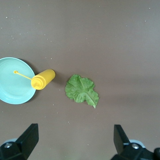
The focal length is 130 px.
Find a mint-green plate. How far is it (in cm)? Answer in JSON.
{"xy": [10, 80], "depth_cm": 54.5}
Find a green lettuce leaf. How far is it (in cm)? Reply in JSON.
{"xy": [81, 90], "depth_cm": 54.7}
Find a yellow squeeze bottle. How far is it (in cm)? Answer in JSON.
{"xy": [43, 79], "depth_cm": 40.7}
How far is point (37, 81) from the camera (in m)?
0.393
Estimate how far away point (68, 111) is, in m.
0.580
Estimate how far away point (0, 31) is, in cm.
50.4
